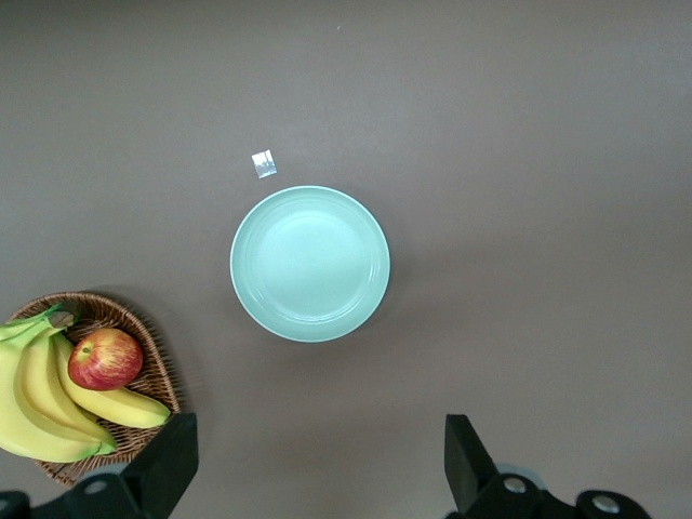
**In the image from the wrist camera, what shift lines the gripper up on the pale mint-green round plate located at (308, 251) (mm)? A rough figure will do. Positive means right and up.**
[-43, +46]

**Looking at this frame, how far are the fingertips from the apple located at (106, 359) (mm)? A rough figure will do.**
423

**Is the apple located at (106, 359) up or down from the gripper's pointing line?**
down

